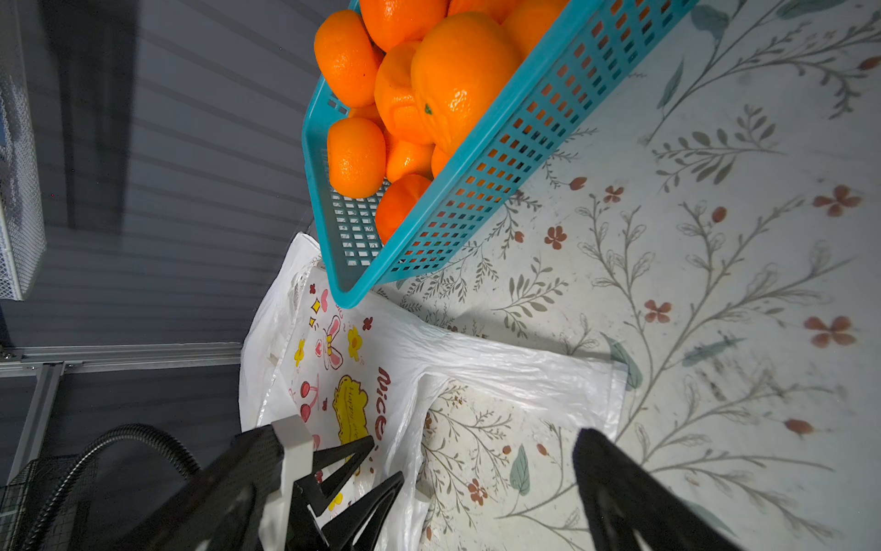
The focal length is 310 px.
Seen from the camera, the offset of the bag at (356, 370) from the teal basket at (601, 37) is 17.3 cm to the left, 22.0 cm down and 18.8 cm forward.
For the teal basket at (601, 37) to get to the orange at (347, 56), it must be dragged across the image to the left.
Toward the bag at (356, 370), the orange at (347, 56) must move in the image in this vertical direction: down.
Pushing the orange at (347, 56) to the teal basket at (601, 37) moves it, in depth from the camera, closer
